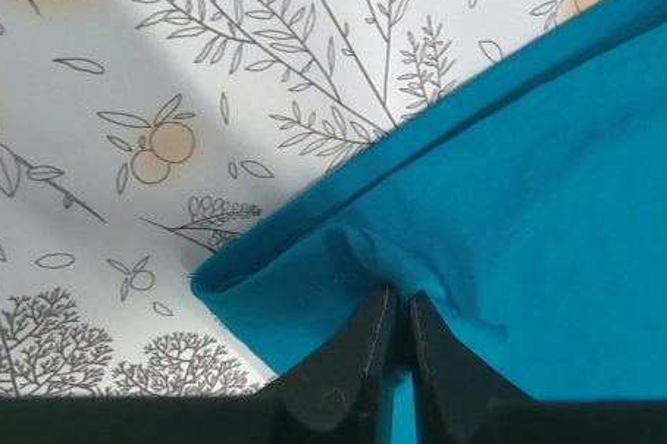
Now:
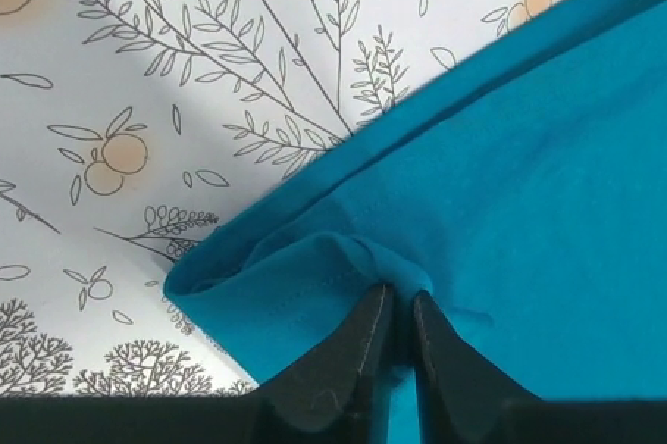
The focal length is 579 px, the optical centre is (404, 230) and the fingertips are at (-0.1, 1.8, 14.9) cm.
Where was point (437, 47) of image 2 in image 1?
[484, 40]
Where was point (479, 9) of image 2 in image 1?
[529, 2]
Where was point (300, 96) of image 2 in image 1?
[347, 87]
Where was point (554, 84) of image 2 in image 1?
[601, 80]
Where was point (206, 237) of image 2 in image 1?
[248, 230]
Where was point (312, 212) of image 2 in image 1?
[349, 209]
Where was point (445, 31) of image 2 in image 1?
[494, 24]
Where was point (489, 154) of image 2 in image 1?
[532, 151]
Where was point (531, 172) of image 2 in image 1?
[571, 171]
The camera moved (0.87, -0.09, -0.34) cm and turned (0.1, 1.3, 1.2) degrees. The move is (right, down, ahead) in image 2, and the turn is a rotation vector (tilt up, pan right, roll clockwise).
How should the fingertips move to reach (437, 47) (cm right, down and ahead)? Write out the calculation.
In image 1: (484, 40)
Lens distortion: small
Without the rotation = (484, 40) rotated by (-0.1, -1.3, -1.2) degrees = (467, 40)
Shift in x = 467 − 437 = 30 px
Pixels from centre = 467 − 404 = 63 px
Depth = (focal length × move right − pixels from centre × move ahead) / shift = (579 × 0.87 − 63 × (-0.34)) / 30 = (503.73 − (-21.42)) / 30 = 525.15 / 30 = 17.5 cm
Right of the camera = (x − centre x) × depth / focal length = (437 − 404) × 17.5 / 579 = 1.0 cm
Down from the camera = (y − centre y) × depth / focal length = (47 − 230) × 17.5 / 579 = -5.5 cm
From the fingertips = (right, down, depth) − fingertips = (1.0, -5.5, 17.5) − (-0.1, 1.8, 14.9) = (1.1, -7.3, 2.6) cm
Would closing now pinch that exact spot? no
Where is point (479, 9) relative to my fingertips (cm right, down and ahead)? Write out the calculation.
In image 1: (529, 2)
Lens distortion: small
Without the rotation = (529, 2) rotated by (-0.1, -1.3, -1.2) degrees = (510, 2)
Shift in x = 510 − 479 = 31 px
Pixels from centre = 510 − 404 = 106 px
Depth = (focal length × move right − pixels from centre × move ahead) / shift = (579 × 0.87 − 106 × (-0.34)) / 31 = (503.73 − (-36.04)) / 31 = 539.77 / 31 = 17.4 cm
Right of the camera = (x − centre x) × depth / focal length = (479 − 404) × 17.4 / 579 = 2.3 cm
Down from the camera = (y − centre y) × depth / focal length = (9 − 230) × 17.4 / 579 = -6.6 cm
From the fingertips = (right, down, depth) − fingertips = (2.3, -6.6, 17.4) − (-0.1, 1.8, 14.9) = (2.4, -8.4, 2.5) cm
Would closing now pinch that exact spot? no
